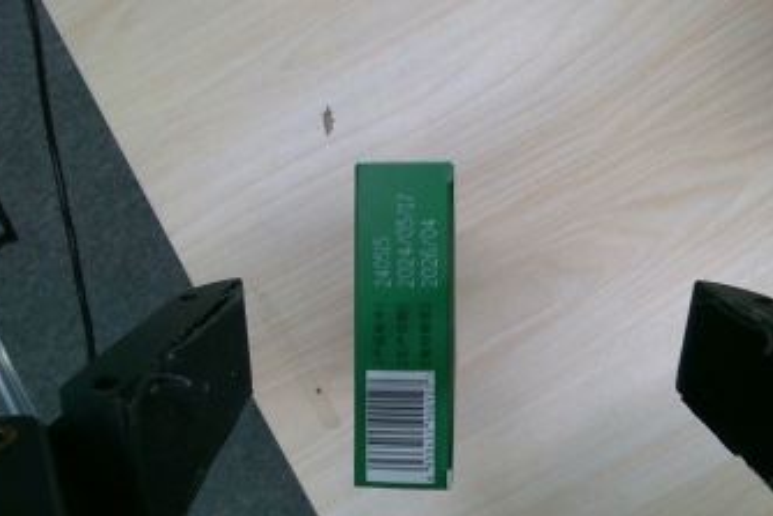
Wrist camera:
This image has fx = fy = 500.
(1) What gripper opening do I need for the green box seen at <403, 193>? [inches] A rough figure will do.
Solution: My estimate is 1 in.
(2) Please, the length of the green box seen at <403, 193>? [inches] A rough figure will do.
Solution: 4 in end to end.
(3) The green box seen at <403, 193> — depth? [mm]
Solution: Looks like 137 mm.
